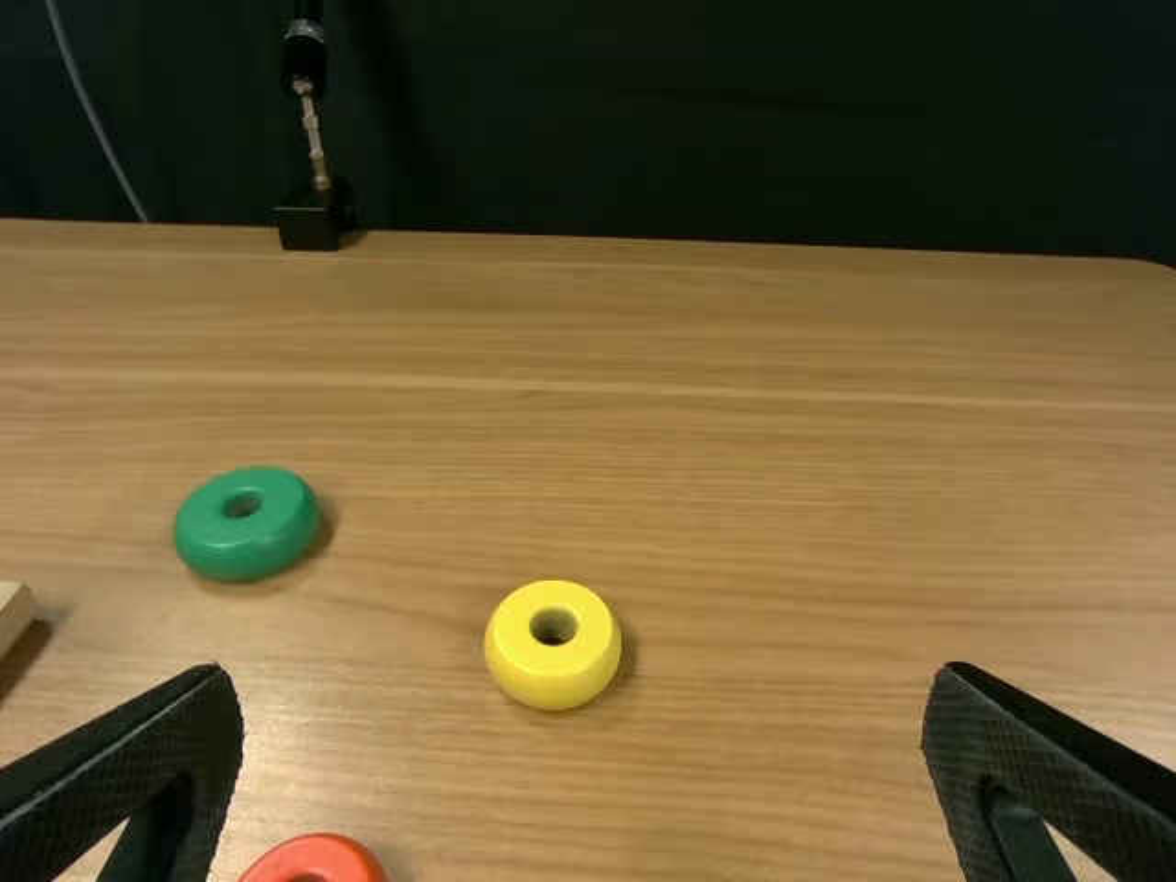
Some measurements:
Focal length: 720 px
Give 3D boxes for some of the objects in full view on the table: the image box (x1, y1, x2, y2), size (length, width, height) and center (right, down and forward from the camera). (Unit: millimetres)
1. yellow ring: [485, 581, 621, 711], [45, 43, 22], [-12, 76, 256] mm

